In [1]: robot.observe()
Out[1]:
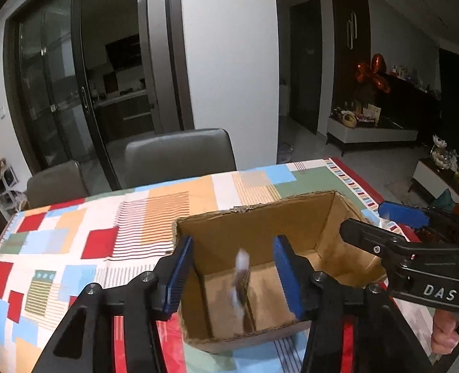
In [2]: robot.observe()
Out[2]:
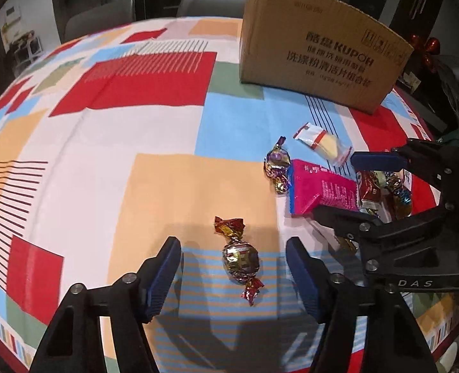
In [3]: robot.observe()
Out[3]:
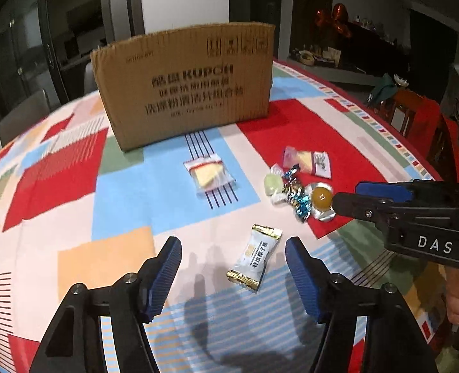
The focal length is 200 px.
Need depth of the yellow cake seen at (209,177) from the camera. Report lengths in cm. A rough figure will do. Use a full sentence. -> The z-distance from the camera to the yellow cake seen at (209,177) is 21 cm.
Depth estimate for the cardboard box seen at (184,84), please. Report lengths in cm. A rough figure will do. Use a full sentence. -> The depth of the cardboard box seen at (184,84) is 22 cm.
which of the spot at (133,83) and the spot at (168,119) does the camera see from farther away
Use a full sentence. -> Between the spot at (168,119) and the spot at (133,83), the one that lies farther from the camera is the spot at (168,119).
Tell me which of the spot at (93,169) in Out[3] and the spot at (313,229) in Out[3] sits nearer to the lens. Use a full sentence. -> Comparing the spot at (93,169) in Out[3] with the spot at (313,229) in Out[3], the nearer to the camera is the spot at (313,229) in Out[3].
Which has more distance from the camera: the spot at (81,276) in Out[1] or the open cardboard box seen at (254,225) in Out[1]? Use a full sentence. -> Of the open cardboard box seen at (254,225) in Out[1] and the spot at (81,276) in Out[1], the camera is farther from the spot at (81,276) in Out[1].
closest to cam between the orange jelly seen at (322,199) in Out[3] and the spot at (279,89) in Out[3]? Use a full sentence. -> The nearer to the camera, of the orange jelly seen at (322,199) in Out[3] and the spot at (279,89) in Out[3], is the orange jelly seen at (322,199) in Out[3].
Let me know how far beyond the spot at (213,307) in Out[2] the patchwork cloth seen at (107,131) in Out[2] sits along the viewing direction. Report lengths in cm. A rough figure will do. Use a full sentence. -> The depth of the patchwork cloth seen at (107,131) in Out[2] exceeds that of the spot at (213,307) in Out[2] by 7 cm.
